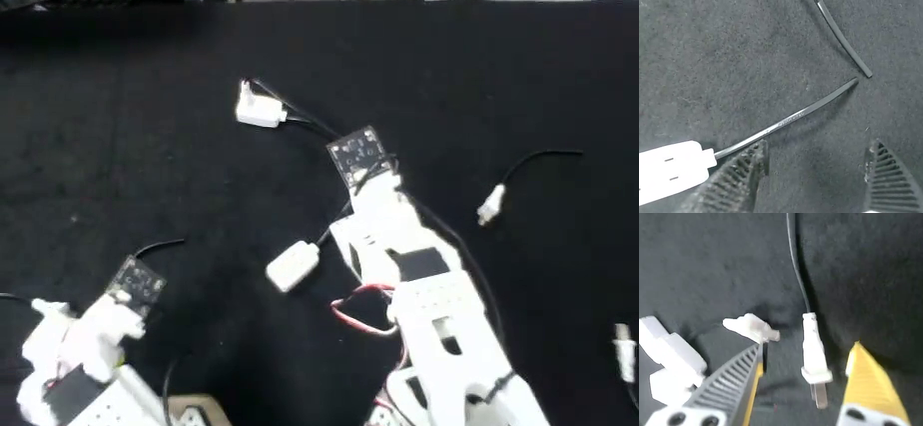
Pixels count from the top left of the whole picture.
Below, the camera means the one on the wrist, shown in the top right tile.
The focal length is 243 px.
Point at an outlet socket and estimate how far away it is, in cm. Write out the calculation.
Location: (663, 172)
Edge pixels: (658, 148), (672, 195)
Size in the image = sqrt((672 - 658)**2 + (195 - 148)**2) = 49 px
Real size ~ 3.0 cm
Distance = focal length * real size / size in the image = 243 * 3.0 / 49 = 14.9 cm
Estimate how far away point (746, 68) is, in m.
0.186
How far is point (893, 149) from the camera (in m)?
0.188
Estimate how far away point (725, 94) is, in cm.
18.1
